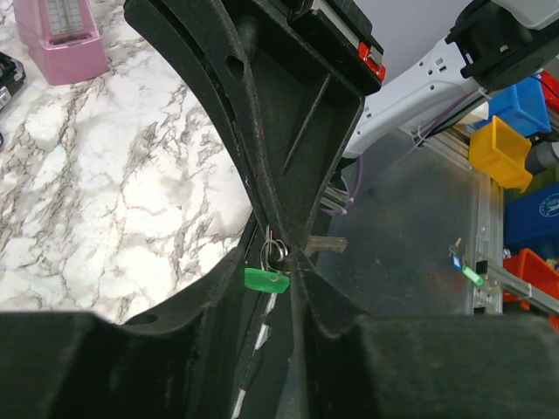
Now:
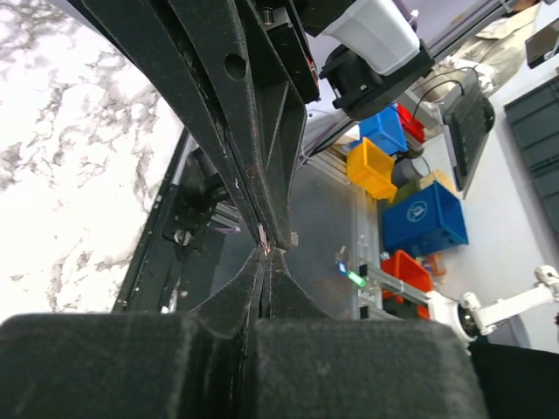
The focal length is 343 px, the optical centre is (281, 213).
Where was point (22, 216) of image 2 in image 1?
[155, 187]
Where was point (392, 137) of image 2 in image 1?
[531, 115]
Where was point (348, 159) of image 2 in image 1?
[471, 141]
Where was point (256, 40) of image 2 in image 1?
moved
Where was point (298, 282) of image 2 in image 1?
[405, 272]
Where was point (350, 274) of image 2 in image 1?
[465, 270]
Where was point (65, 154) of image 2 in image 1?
[191, 133]
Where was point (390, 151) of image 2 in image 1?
[528, 132]
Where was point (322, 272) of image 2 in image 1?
[433, 265]
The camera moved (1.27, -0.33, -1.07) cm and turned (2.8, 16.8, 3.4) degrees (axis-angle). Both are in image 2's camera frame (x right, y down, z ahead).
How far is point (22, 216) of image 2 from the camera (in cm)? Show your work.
Same point in image 1: (155, 187)
Lens distortion: small
With the camera's turn undone = (155, 187) rotated by (-2.8, -16.8, -3.4) degrees = (22, 213)
Disparity in y = 213 - 216 = -3 px, too small to triangulate
Estimated depth ≈ 46.6 cm
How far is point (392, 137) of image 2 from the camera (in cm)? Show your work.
Same point in image 1: (531, 115)
Lens distortion: small
With the camera's turn undone = (531, 115) rotated by (-2.8, -16.8, -3.4) degrees = (395, 136)
Disparity in x = 395 - 392 = 3 px, too small to triangulate
Estimated depth ≈ 107.8 cm
